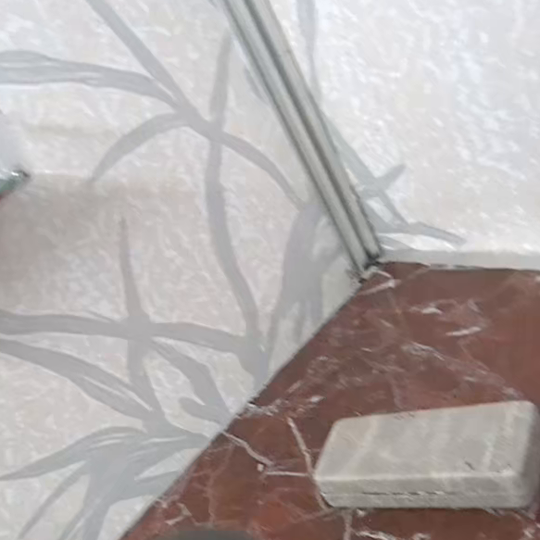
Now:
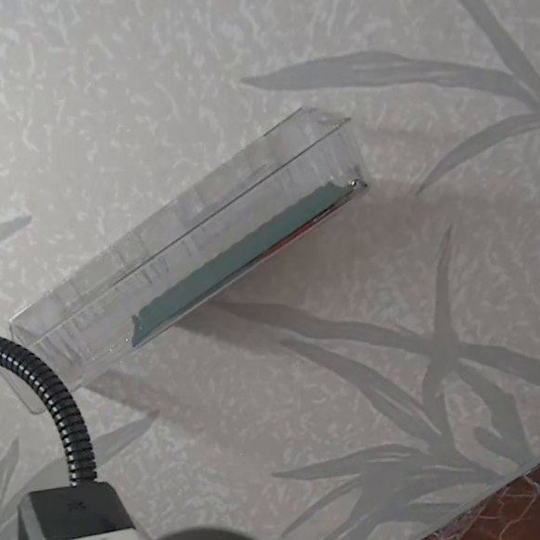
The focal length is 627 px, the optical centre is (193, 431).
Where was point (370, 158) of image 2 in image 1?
[35, 154]
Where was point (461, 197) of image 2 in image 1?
[129, 189]
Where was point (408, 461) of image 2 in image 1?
[127, 440]
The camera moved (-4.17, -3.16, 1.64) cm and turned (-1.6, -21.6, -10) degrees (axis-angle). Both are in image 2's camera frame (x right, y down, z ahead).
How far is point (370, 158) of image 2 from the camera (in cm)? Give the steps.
Same point in image 1: (35, 154)
Lens distortion: small, but non-square pixels can throw off triangulation
Depth: about 61.7 cm
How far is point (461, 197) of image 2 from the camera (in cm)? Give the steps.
Same point in image 1: (129, 189)
Lens distortion: small, but non-square pixels can throw off triangulation
Depth: about 63.0 cm
